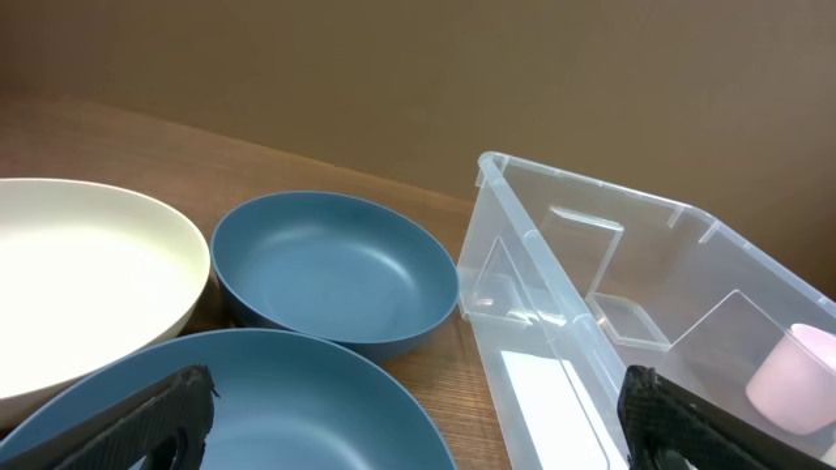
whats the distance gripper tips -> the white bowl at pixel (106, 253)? about 343 mm
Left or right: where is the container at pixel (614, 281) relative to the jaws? right
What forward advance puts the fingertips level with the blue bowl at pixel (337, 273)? about 266 mm
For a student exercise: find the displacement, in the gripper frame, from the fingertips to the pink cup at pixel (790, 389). 280 mm to the right, 172 mm down and 164 mm forward
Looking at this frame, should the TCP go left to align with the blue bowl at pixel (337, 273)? yes
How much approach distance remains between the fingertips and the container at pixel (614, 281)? about 325 mm
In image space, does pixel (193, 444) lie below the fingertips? yes
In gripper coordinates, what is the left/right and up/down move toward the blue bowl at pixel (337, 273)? 76 mm to the left and 131 mm down
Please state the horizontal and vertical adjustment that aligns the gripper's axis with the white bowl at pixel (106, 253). 248 mm to the left and 87 mm down
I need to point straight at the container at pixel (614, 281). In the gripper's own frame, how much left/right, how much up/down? 213 mm to the right and 177 mm down
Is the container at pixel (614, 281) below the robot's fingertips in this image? no
